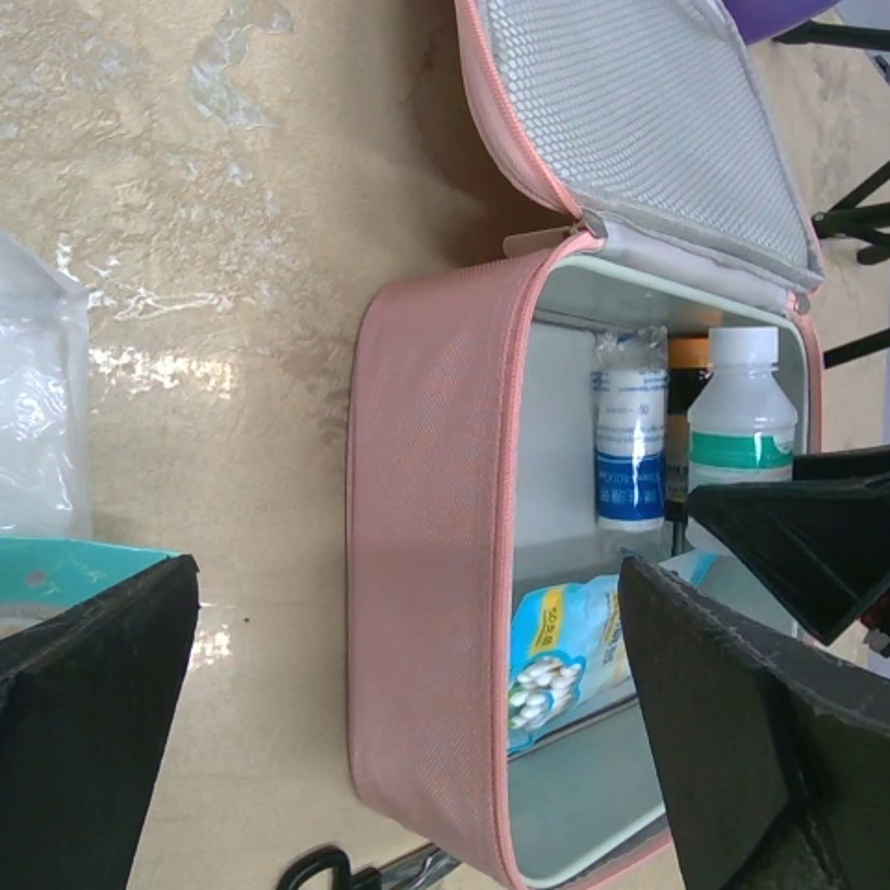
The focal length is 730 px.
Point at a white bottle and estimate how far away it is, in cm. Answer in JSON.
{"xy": [744, 418], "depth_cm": 30.7}
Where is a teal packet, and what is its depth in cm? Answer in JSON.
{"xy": [568, 659], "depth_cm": 33.3}
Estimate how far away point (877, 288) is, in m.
0.729
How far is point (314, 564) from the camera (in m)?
0.266
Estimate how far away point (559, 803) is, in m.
0.296
